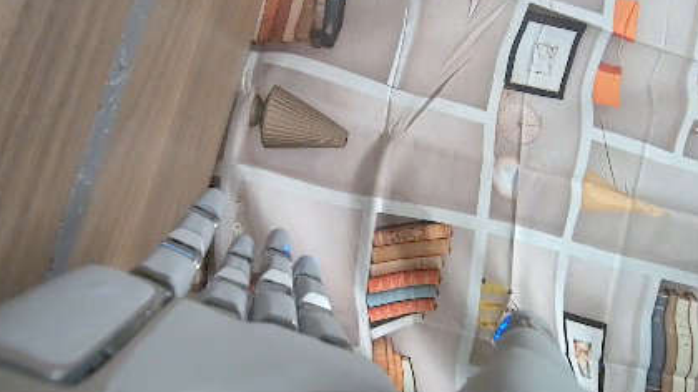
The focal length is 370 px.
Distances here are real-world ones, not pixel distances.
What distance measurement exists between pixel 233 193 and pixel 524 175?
0.405 metres

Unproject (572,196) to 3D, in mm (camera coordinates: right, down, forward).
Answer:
(317, 5, 567)

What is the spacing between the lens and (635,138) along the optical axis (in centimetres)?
60.7

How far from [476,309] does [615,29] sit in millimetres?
448

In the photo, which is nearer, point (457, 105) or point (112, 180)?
point (112, 180)

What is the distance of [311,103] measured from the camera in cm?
51.0

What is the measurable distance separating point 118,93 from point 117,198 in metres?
0.064

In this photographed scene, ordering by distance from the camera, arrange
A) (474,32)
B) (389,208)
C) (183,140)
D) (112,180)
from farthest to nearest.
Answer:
(474,32) > (389,208) > (183,140) > (112,180)

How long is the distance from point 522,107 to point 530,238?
180mm

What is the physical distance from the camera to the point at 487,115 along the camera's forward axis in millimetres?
570

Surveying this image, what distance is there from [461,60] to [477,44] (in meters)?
0.033

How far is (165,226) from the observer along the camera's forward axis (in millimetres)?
335

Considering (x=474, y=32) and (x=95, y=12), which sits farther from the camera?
(x=474, y=32)

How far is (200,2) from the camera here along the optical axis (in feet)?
0.986

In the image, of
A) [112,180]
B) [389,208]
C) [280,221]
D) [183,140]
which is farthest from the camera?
[389,208]

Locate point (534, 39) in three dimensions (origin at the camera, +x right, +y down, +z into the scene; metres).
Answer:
(0.267, -0.208, 0.596)

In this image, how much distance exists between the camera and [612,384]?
1.847ft

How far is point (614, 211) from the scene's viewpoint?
0.584 meters

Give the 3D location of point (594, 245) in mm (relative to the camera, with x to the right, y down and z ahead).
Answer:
(353, 70, 571)

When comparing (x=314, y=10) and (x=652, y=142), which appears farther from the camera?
(x=652, y=142)

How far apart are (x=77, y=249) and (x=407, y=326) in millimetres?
422

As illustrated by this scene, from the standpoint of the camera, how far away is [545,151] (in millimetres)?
571

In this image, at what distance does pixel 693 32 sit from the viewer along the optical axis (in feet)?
2.131
